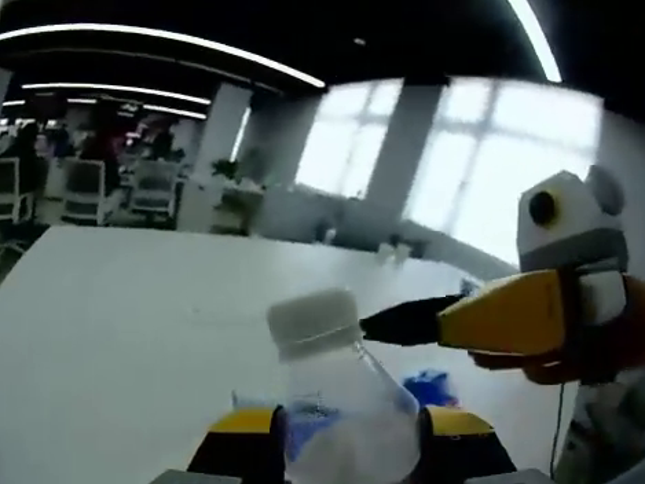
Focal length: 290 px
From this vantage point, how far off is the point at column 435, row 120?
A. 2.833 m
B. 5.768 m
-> A
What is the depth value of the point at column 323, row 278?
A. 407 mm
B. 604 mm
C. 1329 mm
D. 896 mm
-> D
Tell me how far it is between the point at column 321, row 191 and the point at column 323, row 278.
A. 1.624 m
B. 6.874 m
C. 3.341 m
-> C
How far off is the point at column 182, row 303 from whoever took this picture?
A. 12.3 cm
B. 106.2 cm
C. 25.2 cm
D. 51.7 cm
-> D
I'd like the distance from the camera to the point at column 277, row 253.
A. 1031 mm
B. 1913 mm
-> A
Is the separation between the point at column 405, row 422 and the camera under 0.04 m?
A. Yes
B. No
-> B
